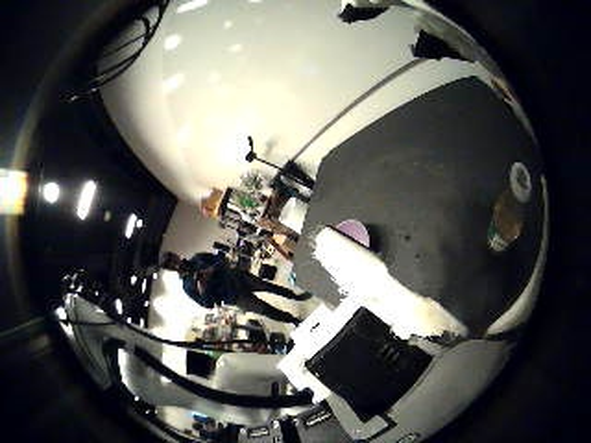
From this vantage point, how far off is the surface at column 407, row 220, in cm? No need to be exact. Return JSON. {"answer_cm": 34}
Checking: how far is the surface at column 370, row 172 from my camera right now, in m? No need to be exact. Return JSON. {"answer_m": 0.55}
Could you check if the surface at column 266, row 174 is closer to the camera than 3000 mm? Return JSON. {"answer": true}
